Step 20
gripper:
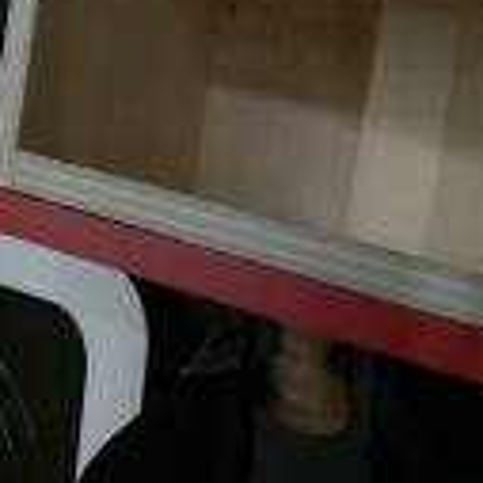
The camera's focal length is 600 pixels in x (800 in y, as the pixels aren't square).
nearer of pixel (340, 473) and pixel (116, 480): pixel (116, 480)
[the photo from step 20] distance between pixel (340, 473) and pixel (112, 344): 0.083 m
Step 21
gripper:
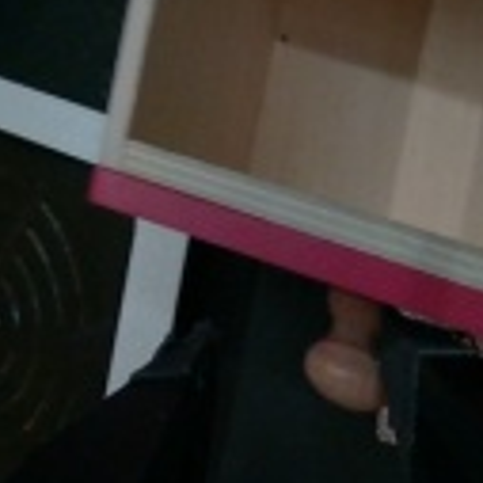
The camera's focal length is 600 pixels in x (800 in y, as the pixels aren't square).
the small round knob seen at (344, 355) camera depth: 0.149 m
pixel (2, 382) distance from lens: 0.237 m
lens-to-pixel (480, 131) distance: 0.192 m
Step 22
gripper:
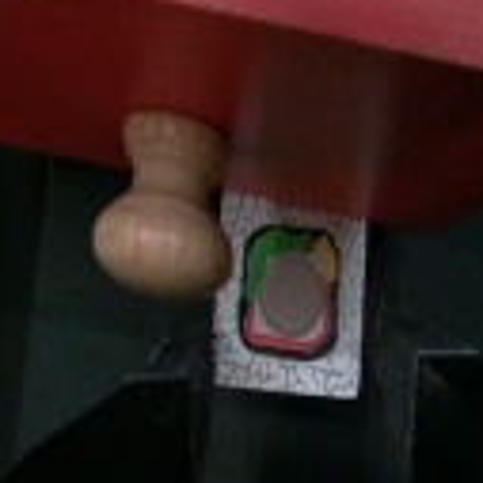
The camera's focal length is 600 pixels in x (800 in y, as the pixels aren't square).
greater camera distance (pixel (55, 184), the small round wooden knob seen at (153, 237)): pixel (55, 184)
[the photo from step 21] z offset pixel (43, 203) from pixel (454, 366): 0.127 m
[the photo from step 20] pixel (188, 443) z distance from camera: 0.090 m
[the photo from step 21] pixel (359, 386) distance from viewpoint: 0.147 m
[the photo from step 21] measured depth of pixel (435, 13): 0.199 m
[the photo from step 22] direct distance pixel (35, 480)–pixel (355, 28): 0.060 m
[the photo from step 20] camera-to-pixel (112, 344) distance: 0.192 m
